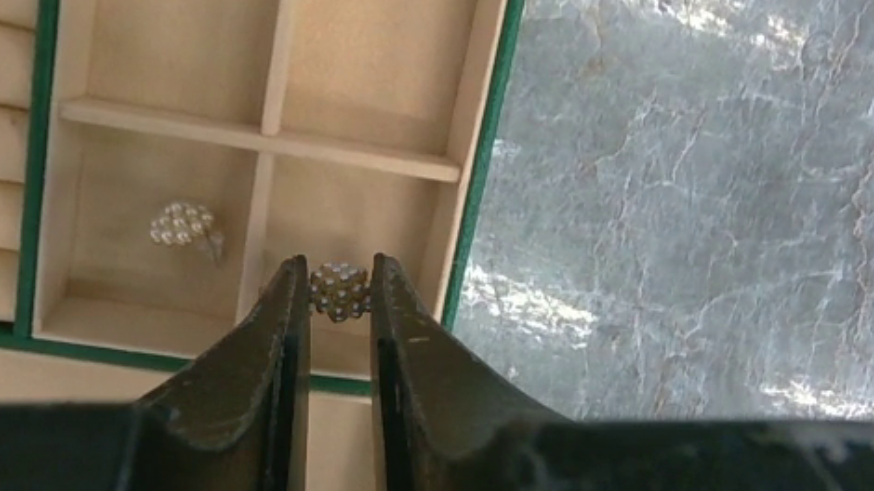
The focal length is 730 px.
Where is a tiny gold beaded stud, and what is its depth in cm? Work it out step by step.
Pixel: (337, 283)
Opposite edges: (339, 263), (339, 320)
Size in pixels = 320 − 263 = 57 px
True size ≈ 1.2 cm
Depth = focal length × true size / size in pixels = 730 × 1.2 / 57 = 15.4 cm
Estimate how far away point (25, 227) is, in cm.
14.3
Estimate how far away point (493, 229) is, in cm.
17.1
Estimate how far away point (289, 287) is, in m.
0.124
